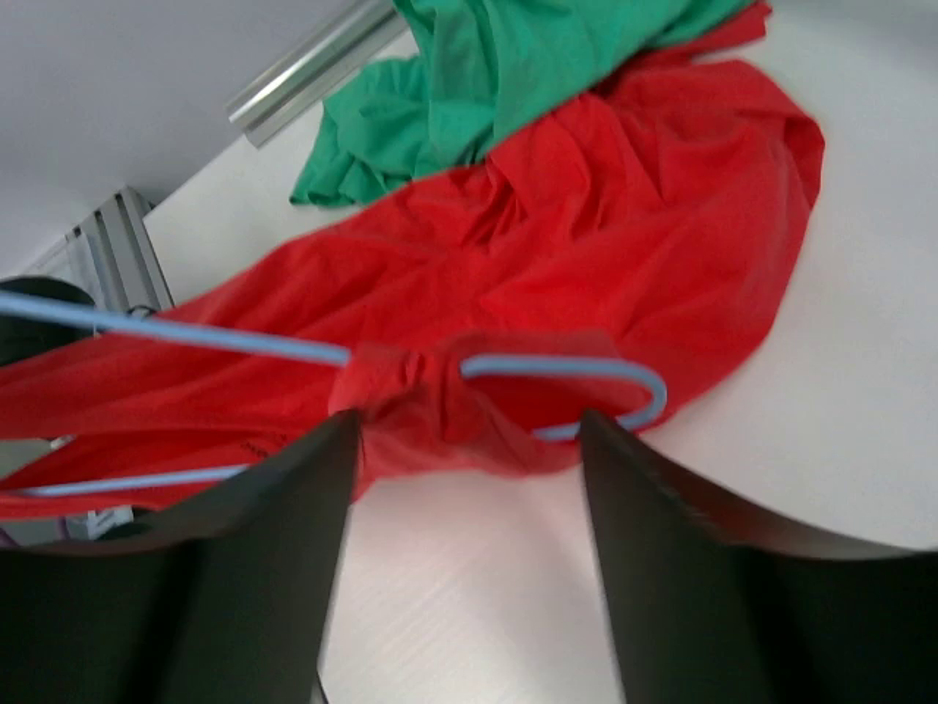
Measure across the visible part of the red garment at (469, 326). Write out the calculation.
Actual size ≈ 41.1 cm
Edge pixels: (175, 470), (821, 156)
Size in pixels = √((821 − 175)² + (470 − 156)²) = 718 px
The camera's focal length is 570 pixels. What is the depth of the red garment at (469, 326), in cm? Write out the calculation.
Distance = focal length × actual size / size in pixels = 570 × 41.1 / 718 = 32.6 cm
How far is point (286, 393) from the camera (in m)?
0.304
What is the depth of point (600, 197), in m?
0.346
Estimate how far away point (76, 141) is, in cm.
57.0
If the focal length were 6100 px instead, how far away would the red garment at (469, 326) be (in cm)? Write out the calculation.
Distance = focal length × actual size / size in pixels = 6100 × 41.1 / 718 = 349.2 cm
